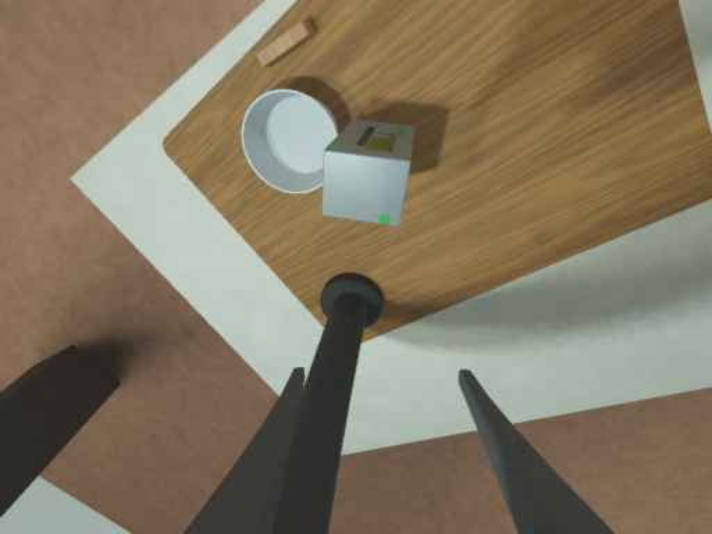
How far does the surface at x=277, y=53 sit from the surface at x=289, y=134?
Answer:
7.9 centimetres
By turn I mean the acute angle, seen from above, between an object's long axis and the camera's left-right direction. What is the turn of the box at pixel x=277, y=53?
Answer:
29°
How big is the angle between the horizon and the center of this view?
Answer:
57°
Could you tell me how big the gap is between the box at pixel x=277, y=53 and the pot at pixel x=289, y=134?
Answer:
2.6 centimetres
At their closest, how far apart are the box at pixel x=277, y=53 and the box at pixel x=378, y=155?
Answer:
8.3 centimetres
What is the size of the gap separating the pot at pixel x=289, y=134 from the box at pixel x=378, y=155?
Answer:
0.5 centimetres
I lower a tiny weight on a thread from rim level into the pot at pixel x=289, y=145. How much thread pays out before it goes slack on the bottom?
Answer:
4.1 centimetres
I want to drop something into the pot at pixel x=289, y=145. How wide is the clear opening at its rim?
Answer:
9.8 centimetres
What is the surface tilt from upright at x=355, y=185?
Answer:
90°
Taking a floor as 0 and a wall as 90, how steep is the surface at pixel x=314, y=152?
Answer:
0°
